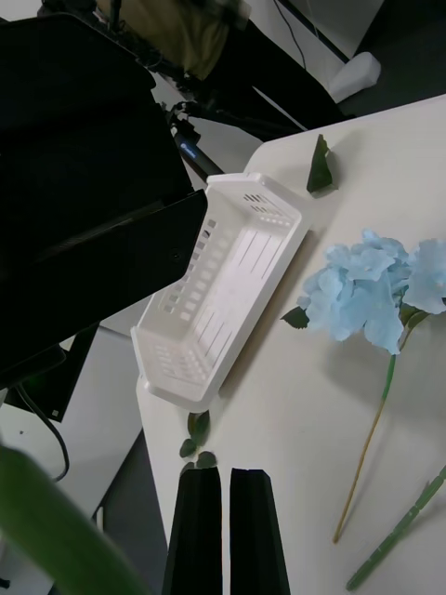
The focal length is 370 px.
In three-dimensional space, how far apart are point x=416, y=261 and point x=332, y=451? A rough figure will do. Tell me briefly. -> 21 cm
What is the distance between the camera and point x=354, y=272? A rough figure will do. Tell me briefly. -> About 28 cm.
camera to point x=317, y=9 distance pls
A rough figure will do. Answer in a sentence. -> It's roughly 209 cm from the lens.
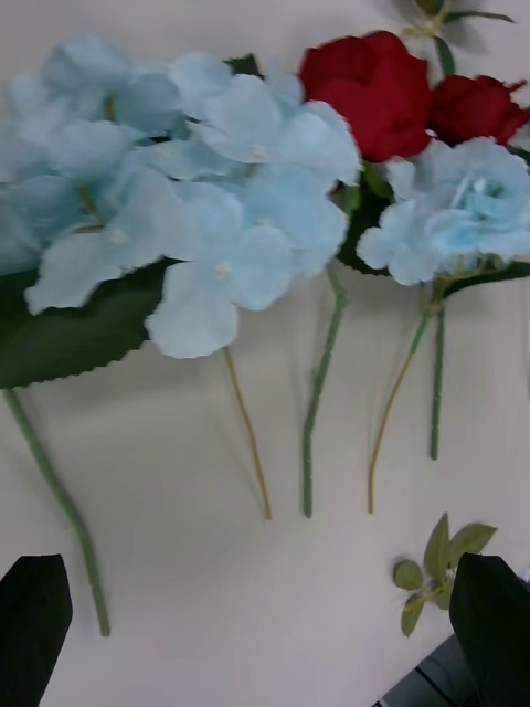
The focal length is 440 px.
In three-dimensional space, how far apart are point x=180, y=697 and point x=292, y=218? A rough figure will do. Tell me briefly. -> 32 cm
What is the distance between the camera and point x=180, y=697? A rough figure will do. Tell me briefly. -> About 29 cm.
camera to point x=430, y=428 distance pls
A rough figure will do. Answer in a sentence. -> It's roughly 40 cm from the lens.
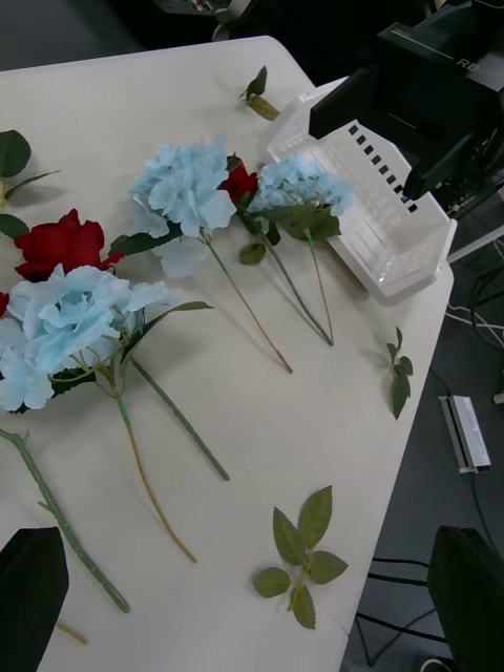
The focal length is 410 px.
In three-dimensional space, how far apart are point x=371, y=664 and point x=79, y=237? A rough figure will do. Tell me briefly. -> 172 cm
What is the distance between the camera and point x=448, y=161? A rough figure will do. Tell me briefly. -> About 26 cm.
camera to point x=374, y=377 distance pls
A rough figure will do. Answer in a sentence. -> It's roughly 67 cm from the lens.
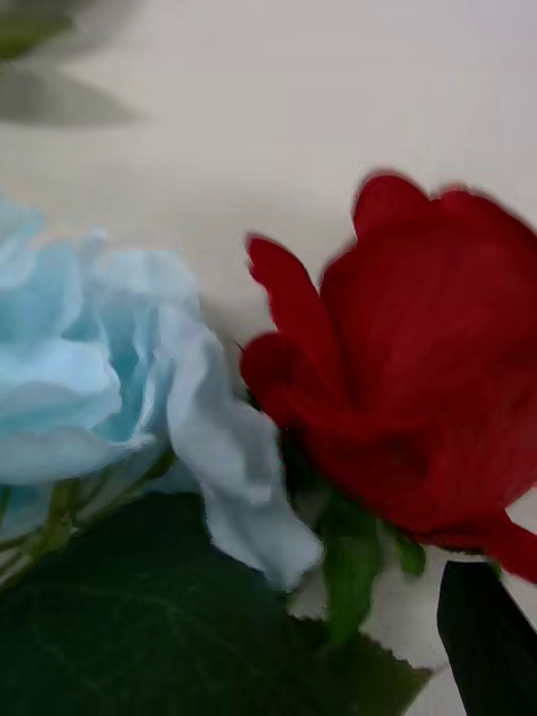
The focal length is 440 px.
In three-dimensional space, how far apart are point x=441, y=39 and point x=22, y=198? A rough figure will do. Tell me briefly. -> 15 cm
What is the distance between the camera and point x=280, y=142? A rough figure will do. Tell me briefly. -> About 14 cm.
camera to point x=182, y=261 distance pls
A rough figure will do. Answer in a sentence. -> It's roughly 14 cm from the lens.
